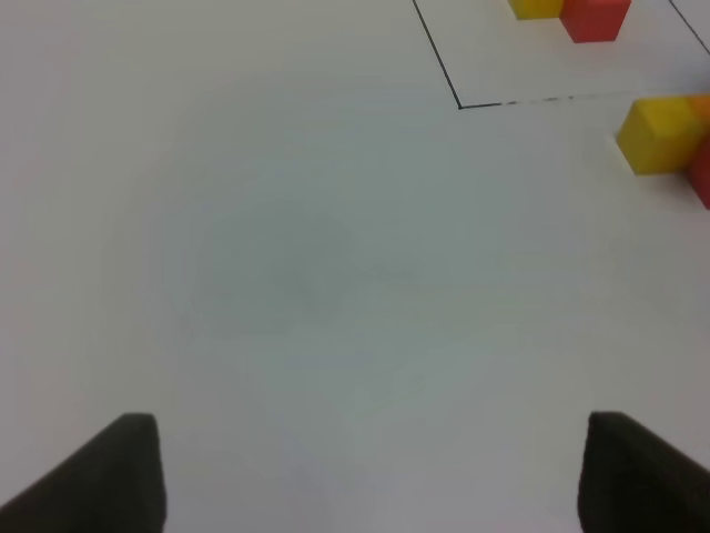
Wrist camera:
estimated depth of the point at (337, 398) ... 15.2 inches
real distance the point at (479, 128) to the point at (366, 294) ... 7.3 inches
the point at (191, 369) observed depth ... 15.6 inches
